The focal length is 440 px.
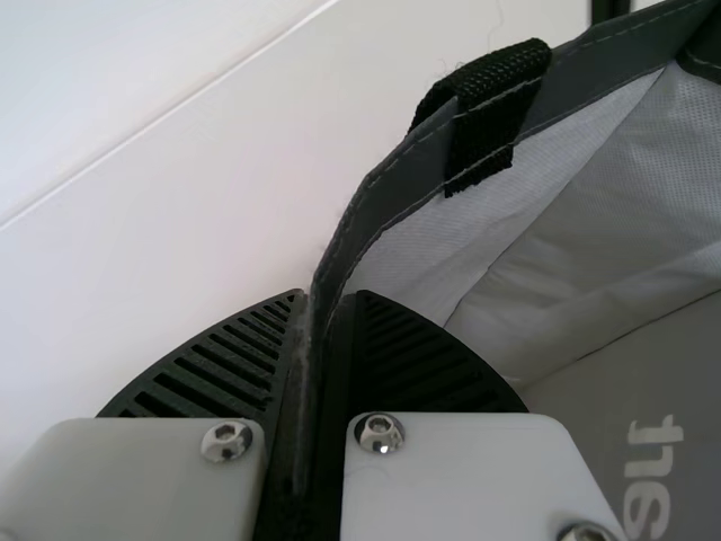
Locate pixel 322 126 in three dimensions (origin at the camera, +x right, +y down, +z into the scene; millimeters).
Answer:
(-31, -113, 364)

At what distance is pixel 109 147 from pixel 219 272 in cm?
14.8

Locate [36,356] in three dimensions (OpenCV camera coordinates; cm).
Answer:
(-31.1, 8.9, 41.7)

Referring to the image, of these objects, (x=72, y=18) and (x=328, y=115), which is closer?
(x=72, y=18)

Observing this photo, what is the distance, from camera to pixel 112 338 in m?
0.435

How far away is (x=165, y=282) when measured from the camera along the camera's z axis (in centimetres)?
41.2

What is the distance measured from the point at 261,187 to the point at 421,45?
0.576 ft

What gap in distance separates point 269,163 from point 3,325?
0.274 m

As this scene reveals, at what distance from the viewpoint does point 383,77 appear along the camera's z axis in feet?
1.162

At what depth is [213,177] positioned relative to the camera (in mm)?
359

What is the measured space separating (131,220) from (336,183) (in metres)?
0.177

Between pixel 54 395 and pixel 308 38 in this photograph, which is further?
pixel 54 395

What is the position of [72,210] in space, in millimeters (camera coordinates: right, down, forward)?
(-223, -41, 336)

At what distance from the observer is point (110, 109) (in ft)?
1.021

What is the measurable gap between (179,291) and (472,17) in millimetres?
355

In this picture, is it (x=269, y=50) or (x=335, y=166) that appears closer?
(x=269, y=50)

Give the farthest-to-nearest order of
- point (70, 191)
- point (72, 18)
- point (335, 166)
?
point (335, 166) > point (70, 191) > point (72, 18)

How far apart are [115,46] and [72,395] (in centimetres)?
36.6

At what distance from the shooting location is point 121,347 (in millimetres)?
447

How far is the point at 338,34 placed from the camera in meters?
0.320

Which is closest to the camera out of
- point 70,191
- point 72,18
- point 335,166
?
point 72,18

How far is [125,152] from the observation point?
0.322 metres

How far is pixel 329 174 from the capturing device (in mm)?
399
